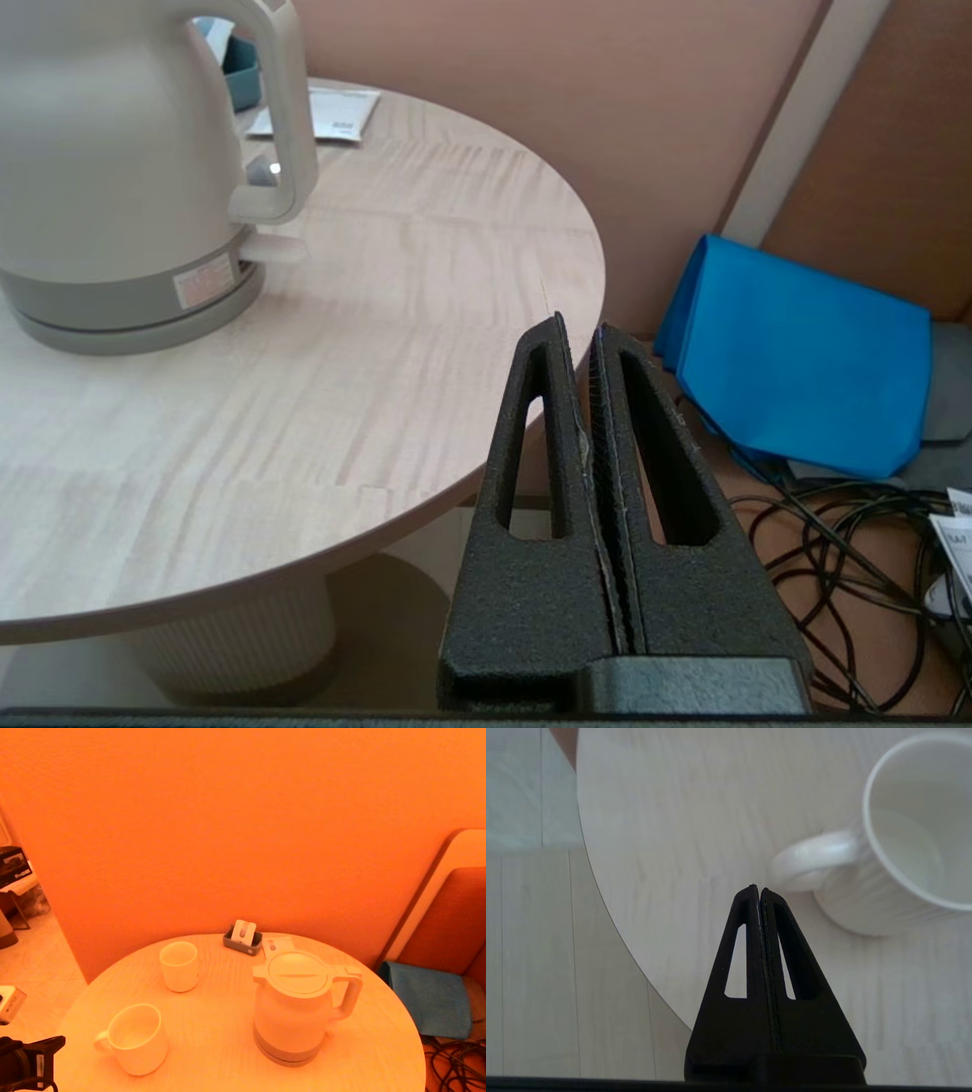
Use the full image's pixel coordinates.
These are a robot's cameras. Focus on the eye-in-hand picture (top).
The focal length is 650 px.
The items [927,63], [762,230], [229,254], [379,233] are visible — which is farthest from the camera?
[762,230]

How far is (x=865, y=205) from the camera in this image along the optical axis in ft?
2.417

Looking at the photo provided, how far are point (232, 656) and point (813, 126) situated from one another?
0.895 m

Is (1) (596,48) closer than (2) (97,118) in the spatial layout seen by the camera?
No

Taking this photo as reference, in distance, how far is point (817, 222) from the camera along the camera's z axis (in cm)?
76.9

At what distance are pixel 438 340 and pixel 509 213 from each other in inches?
6.29

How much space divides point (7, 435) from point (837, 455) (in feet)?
2.394

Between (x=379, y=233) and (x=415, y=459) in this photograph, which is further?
(x=379, y=233)

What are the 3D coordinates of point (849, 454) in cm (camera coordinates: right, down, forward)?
(40.8, 10.2, 70.0)

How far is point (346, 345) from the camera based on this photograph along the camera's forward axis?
40.4cm

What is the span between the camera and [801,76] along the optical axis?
69.1 centimetres

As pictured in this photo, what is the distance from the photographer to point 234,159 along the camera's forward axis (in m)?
0.374

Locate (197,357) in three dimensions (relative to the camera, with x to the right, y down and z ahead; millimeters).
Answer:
(-166, -4, 390)

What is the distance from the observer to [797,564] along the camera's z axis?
0.646 m

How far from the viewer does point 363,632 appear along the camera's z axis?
911 mm

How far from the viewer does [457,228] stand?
506 millimetres

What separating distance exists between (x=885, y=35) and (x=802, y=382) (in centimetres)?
37.1
